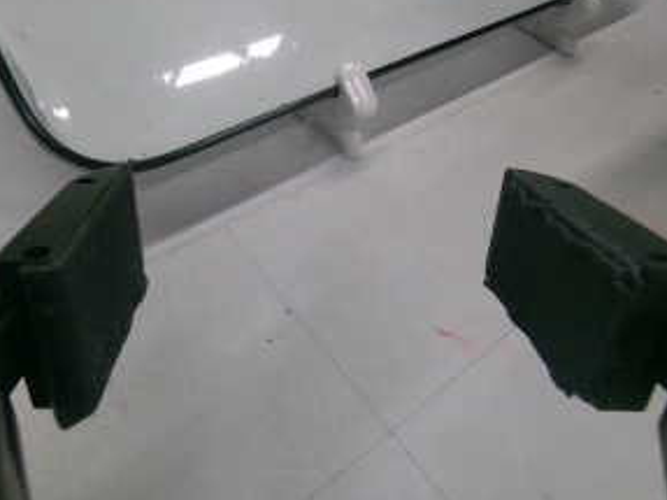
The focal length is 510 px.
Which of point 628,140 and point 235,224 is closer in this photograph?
point 235,224

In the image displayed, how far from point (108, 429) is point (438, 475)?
0.313 ft

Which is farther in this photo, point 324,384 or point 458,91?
point 458,91

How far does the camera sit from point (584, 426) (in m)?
0.168

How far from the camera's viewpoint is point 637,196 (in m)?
0.241

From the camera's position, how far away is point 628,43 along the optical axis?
32.8cm

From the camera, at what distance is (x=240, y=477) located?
137 mm

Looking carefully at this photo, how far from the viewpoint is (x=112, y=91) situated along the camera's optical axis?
151mm

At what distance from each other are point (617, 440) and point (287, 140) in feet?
0.537

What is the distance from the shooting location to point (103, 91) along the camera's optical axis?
0.490 ft

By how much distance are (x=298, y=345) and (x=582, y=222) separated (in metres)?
0.100

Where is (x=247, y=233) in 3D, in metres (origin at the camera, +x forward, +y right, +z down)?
(0.188, -0.033, -0.006)

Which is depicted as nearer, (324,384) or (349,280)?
(324,384)

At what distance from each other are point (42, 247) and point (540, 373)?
0.159 m

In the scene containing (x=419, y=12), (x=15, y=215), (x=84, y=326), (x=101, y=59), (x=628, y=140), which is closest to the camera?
(x=84, y=326)

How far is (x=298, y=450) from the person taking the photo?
5.71 inches

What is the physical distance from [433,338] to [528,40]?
22.0 cm

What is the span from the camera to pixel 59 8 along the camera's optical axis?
14.2 centimetres

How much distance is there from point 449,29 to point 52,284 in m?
0.214

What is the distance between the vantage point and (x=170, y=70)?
16.1 cm

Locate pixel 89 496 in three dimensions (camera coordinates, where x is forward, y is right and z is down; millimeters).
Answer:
(126, -64, 65)

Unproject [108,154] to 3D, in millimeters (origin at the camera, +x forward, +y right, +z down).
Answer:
(151, -70, -30)

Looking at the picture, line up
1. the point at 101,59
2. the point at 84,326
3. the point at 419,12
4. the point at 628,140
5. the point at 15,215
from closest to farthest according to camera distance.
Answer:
1. the point at 84,326
2. the point at 101,59
3. the point at 15,215
4. the point at 419,12
5. the point at 628,140
